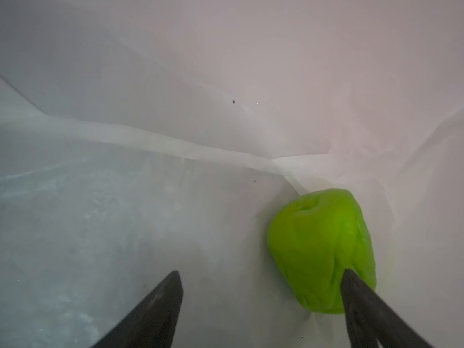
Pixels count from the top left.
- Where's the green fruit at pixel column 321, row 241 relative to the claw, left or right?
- Right.
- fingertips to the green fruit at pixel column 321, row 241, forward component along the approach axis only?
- Around 2.8 centimeters.
